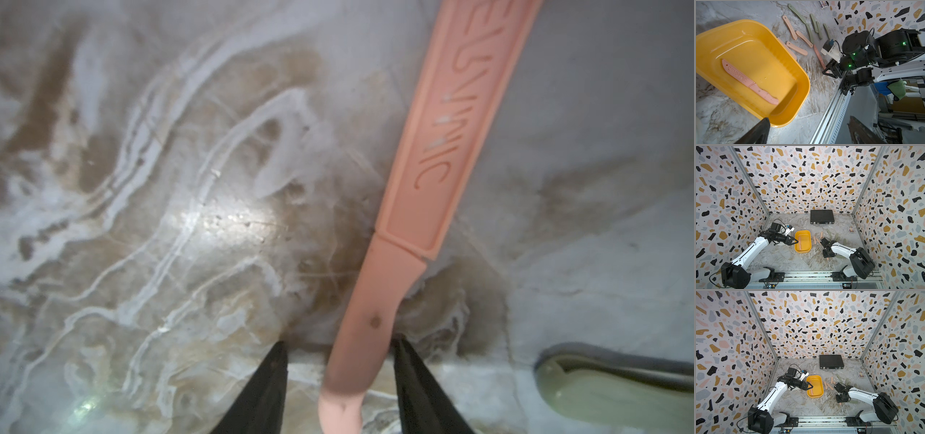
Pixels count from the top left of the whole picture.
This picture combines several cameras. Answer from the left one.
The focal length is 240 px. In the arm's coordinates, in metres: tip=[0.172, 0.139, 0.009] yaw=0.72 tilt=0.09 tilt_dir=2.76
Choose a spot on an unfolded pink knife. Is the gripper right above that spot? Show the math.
Unfolded pink knife: pixel (442, 151)
Going straight down, the gripper lands at: (343, 354)
Gap right in the picture ≈ 0.025 m
Gap up in the picture ≈ 0.074 m
Picture right, in the arm's axes = (cos(yaw), sin(yaw)) = (cos(0.72), sin(0.72)) = (0.752, 0.659)
Picture up, in the arm's axes = (-sin(yaw), cos(yaw)) = (-0.659, 0.752)
Move = gap right × picture right + gap up × picture up = 0.025 × (0.752, 0.659) + 0.074 × (-0.659, 0.752) = (-0.030, 0.072) m
New position = tip + move = (0.172, 0.139) + (-0.030, 0.072) = (0.142, 0.211) m
Distance to move = √((-0.030)² + 0.072²) = 0.078 m
Lined up (within 0.02 m)? 0.078 ≥ 0.02, so no
